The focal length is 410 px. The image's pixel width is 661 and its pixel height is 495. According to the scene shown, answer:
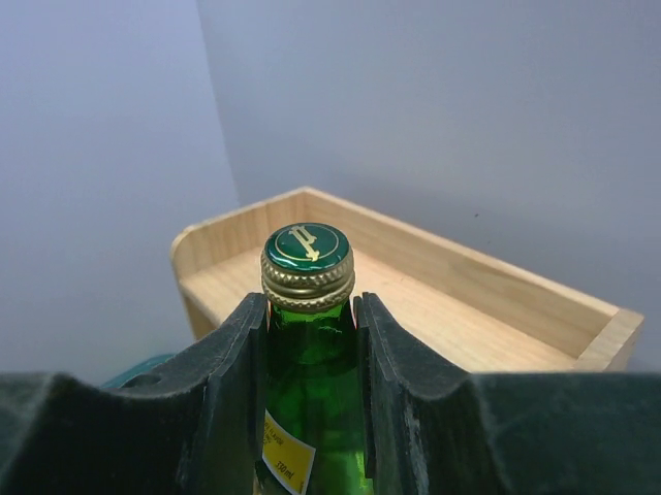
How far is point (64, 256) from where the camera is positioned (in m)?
0.681

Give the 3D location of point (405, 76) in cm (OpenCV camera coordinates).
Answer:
(8.0, -19.2, 44.7)

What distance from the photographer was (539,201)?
1.285ft

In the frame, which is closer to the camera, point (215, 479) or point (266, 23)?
point (215, 479)

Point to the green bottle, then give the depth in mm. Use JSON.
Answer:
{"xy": [308, 253], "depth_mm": 119}

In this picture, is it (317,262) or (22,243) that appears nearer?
(317,262)

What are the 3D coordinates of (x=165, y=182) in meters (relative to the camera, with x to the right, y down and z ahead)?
(-0.315, -0.127, 0.758)

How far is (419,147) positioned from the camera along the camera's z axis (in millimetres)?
470

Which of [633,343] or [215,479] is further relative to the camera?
[633,343]

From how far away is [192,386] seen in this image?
6.7cm

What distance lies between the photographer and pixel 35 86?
0.588 meters

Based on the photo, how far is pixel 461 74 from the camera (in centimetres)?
40.1

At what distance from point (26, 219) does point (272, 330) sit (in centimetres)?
68.7

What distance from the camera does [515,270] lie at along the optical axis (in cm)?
35.5

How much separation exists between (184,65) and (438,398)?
2.643 feet

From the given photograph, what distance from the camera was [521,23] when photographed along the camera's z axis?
344 millimetres

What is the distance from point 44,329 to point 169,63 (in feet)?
1.675

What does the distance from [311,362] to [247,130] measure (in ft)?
2.202
